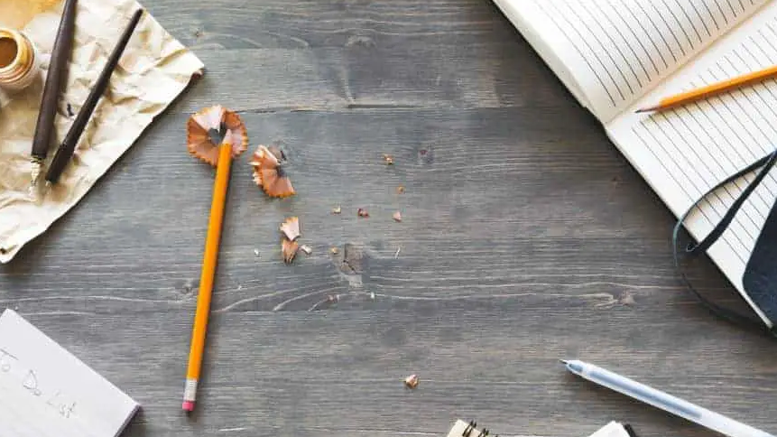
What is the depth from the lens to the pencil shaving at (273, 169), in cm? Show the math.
Edge pixels: (259, 145), (279, 198)
True span across the line of sight ≈ 5.0 cm
Span in pixels = √((279 − 259)² + (198 − 145)²) = 57 px
Focal length ≈ 900 px
Depth = focal length × true span ÷ span in pixels = 900 × 5.0 ÷ 57 = 78.9 cm
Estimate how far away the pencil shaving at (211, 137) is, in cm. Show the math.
Edge pixels: (186, 137), (248, 137)
True span across the line of sight ≈ 5.6 cm
Span in pixels = 248 − 186 = 62 px
Depth = focal length × true span ÷ span in pixels = 900 × 5.6 ÷ 62 = 81.3 cm
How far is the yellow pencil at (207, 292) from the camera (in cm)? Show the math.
Edge pixels: (228, 141), (186, 411)
True span across the line of sight ≈ 23.8 cm
Span in pixels = √((228 − 186)² + (411 − 141)²) = 273 px
Depth = focal length × true span ÷ span in pixels = 900 × 23.8 ÷ 273 = 78.5 cm
